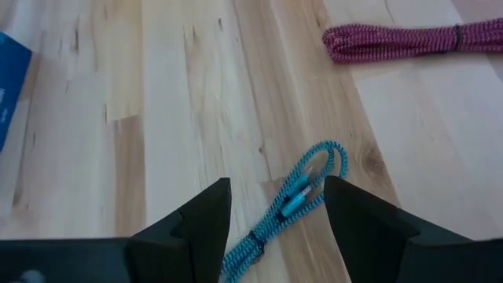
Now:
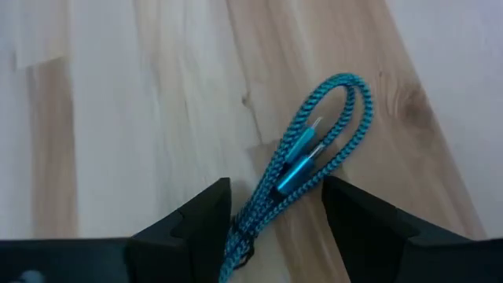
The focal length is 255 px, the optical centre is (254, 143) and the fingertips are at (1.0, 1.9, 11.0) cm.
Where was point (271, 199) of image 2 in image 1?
[277, 219]
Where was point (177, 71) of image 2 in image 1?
[215, 126]
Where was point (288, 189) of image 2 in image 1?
[288, 213]
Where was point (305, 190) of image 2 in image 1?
[300, 216]
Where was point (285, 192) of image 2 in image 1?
[286, 215]
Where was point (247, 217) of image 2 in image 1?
[260, 230]
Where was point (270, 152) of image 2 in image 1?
[277, 186]
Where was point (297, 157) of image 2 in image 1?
[294, 193]
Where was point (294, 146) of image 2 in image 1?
[294, 184]
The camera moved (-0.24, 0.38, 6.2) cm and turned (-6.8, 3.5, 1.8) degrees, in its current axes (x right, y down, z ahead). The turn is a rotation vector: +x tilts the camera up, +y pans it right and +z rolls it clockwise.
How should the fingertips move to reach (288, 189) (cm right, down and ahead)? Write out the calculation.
Match in image 1: (288, 213)
Lens distortion: small, but the parallax is too slight for a reliable depth
Depth ≈ 10.7 cm
Right of the camera = (x − centre x) × depth / focal length = (288 − 254) × 10.7 / 255 = 1.4 cm
Down from the camera = (y − centre y) × depth / focal length = (189 − 143) × 10.7 / 255 = 1.9 cm
Offset = (right, down, depth) − fingertips = (1.4, 1.9, 10.7) − (1.0, 1.9, 11.0) = (0.4, 0.0, -0.3) cm
Between the fingers? yes
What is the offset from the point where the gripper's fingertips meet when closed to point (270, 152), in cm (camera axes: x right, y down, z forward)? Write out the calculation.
Match in image 1: (277, 186)
Lens distortion: small
With the camera's turn undone = (277, 186) rotated by (6.8, -3.5, -1.8) degrees = (262, 155)
Parallax in x = 262 − 270 = -8 px, too small to triangulate
Depth ≈ 11.9 cm
Right of the camera = (x − centre x) × depth / focal length = (270 − 254) × 11.9 / 255 = 0.7 cm
Down from the camera = (y − centre y) × depth / focal length = (152 − 143) × 11.9 / 255 = 0.4 cm
Offset = (right, down, depth) − fingertips = (0.7, 0.4, 11.9) − (1.0, 1.9, 11.0) = (-0.3, -1.5, 0.9) cm
Between the fingers? maybe
